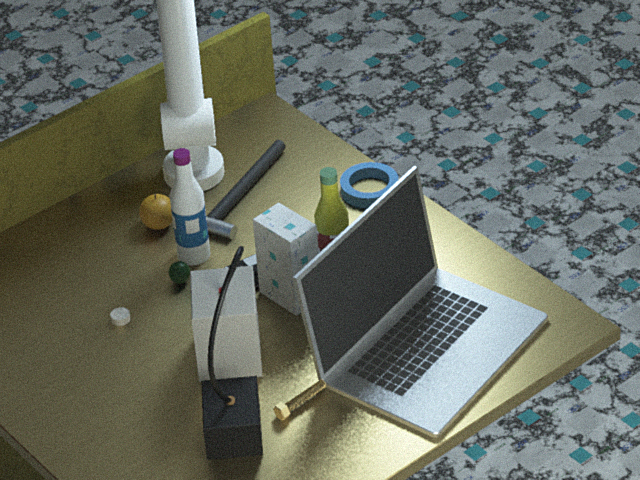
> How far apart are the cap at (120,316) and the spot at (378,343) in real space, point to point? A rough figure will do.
Approx. 0.5 m.
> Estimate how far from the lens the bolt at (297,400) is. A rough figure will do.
Approx. 3.5 m.
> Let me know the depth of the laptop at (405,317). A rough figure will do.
Approx. 3.7 m.
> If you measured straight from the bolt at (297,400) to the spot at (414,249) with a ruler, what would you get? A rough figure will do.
Approx. 0.4 m.
